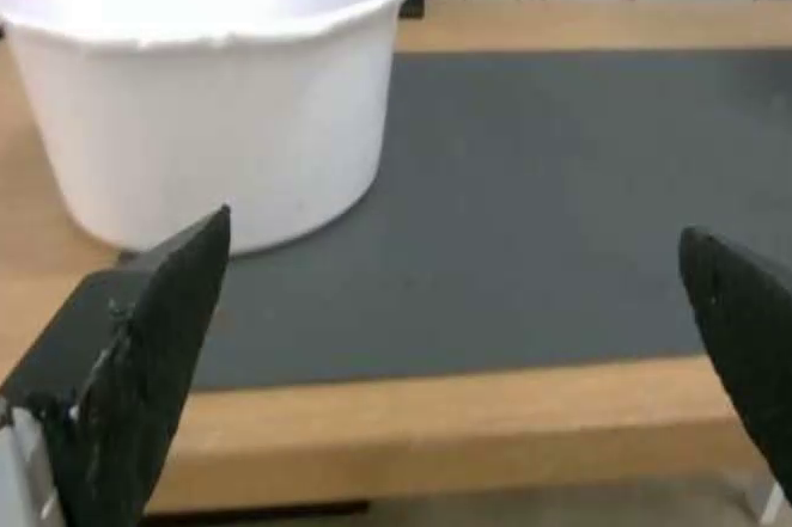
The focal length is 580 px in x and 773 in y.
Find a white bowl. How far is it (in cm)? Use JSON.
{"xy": [199, 79], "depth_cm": 25.9}
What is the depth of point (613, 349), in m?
0.254
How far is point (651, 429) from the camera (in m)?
0.225
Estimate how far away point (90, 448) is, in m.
0.080
